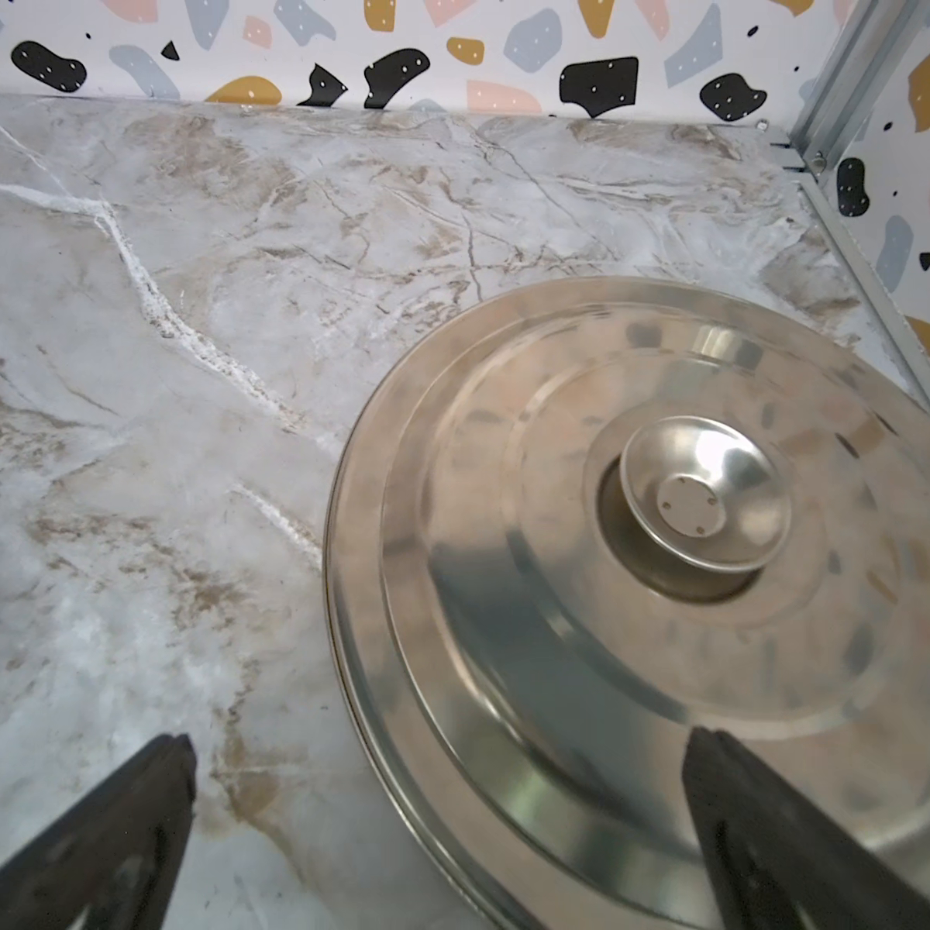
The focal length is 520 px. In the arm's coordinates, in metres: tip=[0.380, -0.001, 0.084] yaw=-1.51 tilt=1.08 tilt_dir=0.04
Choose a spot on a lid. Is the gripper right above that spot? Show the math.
Lid: pixel (659, 528)
Where the gripper would land: (440, 796)
Offset right in the image ≈ 0.070 m
Offset up in the image ≈ 0.069 m
Image right, in the arm's axes = (cos(yaw), sin(yaw)) = (cos(-1.51), sin(-1.51)) = (0.061, -0.998)
Image up, in the arm's axes = (-sin(yaw), cos(yaw)) = (0.998, 0.061)
Move = offset right · image right + offset up · image up = 0.070 · (0.061, -0.998) + 0.069 · (0.998, 0.061) = (0.073, -0.066) m
Target = tip + move = (0.380, -0.001) + (0.073, -0.066) = (0.453, -0.067) m
Distance to move = √(0.073² + (-0.066)²) = 0.098 m
Lined up (within 0.02 m)? 0.098 ≥ 0.02, so no
